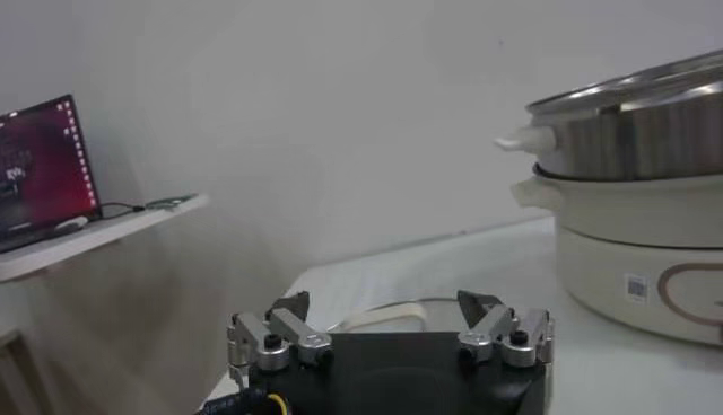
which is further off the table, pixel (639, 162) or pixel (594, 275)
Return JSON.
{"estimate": "pixel (639, 162)"}
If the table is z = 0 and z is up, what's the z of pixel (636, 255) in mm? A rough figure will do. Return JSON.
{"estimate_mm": 83}
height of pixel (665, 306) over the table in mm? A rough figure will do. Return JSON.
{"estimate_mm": 42}
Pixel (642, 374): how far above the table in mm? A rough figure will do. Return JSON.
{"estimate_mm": 0}
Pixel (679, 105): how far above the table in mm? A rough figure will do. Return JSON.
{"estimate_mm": 200}
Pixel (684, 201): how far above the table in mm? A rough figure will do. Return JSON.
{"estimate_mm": 130}
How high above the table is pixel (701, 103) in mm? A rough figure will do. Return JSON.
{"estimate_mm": 199}
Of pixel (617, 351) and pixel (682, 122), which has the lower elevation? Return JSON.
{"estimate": "pixel (617, 351)"}
